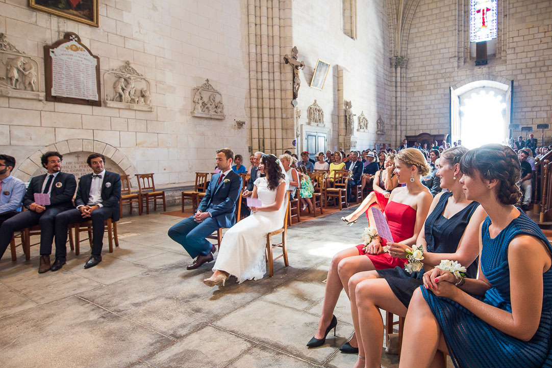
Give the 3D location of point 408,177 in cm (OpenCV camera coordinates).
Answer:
(87, -4, 236)

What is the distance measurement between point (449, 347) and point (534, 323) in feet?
0.95

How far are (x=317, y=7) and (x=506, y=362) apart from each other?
43.3ft

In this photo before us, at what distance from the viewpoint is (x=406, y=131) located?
18.1 meters

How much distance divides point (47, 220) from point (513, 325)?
4.66 m

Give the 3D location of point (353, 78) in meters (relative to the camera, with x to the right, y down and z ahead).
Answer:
(3.18, -4.26, 14.98)

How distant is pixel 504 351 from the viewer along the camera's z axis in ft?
3.81

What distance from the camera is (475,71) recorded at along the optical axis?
53.0 feet

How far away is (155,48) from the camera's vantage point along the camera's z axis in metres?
8.42

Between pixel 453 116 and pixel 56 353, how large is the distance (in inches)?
710

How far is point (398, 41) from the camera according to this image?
58.2 feet

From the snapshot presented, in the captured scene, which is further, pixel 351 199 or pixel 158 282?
pixel 351 199

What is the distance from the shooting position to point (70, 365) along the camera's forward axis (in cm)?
215

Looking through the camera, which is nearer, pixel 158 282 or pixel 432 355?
pixel 432 355

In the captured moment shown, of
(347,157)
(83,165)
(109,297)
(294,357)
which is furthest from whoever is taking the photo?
(347,157)

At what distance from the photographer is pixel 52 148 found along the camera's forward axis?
6.73 meters

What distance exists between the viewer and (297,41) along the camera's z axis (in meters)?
11.4

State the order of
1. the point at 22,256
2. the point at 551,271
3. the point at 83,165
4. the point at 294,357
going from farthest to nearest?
the point at 83,165 → the point at 22,256 → the point at 294,357 → the point at 551,271

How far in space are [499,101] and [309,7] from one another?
11508 millimetres

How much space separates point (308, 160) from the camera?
33.2 feet

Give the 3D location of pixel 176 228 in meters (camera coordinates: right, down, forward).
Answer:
(-1.12, 0.51, 4.13)

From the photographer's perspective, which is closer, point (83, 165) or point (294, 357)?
point (294, 357)

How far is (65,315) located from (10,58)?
5.23 m
